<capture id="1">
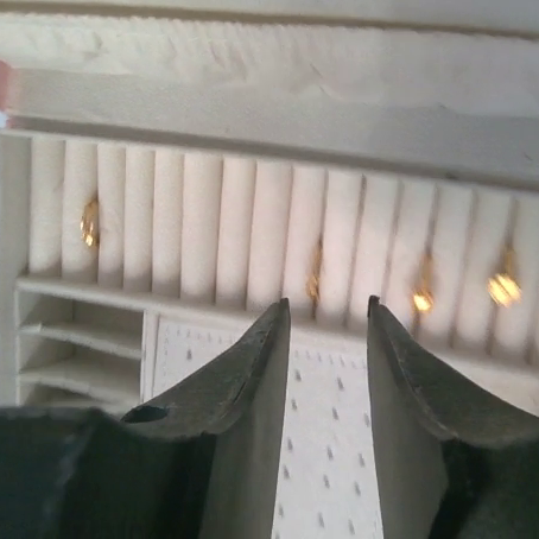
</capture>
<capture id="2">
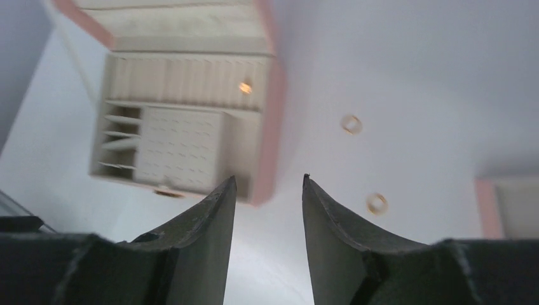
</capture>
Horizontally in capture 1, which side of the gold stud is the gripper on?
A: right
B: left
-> A
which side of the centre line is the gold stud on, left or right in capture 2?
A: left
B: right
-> B
